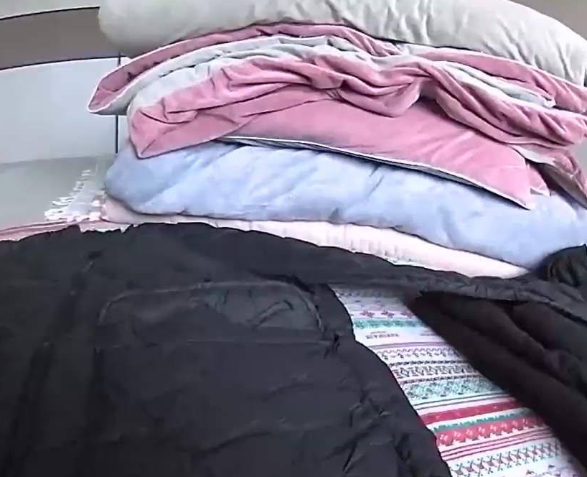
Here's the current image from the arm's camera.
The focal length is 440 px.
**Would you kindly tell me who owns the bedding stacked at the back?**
I'm afraid the photo can't show who owns the bedding.

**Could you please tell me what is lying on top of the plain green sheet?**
The sheet is patterned, not plain green; black clothing is on it.

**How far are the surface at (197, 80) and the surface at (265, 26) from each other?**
Around 14.7 cm, point to point.

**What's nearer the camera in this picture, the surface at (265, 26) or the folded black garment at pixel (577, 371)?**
The folded black garment at pixel (577, 371), by the look of it.

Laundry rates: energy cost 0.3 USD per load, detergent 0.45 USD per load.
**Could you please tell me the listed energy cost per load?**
0.3 USD per load

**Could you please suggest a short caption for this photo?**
Clothing spread out before stacked bedding

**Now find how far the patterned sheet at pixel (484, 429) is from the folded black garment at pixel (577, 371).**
Estimated: 10.6 cm.

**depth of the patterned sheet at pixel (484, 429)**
Maybe 35.0 cm.

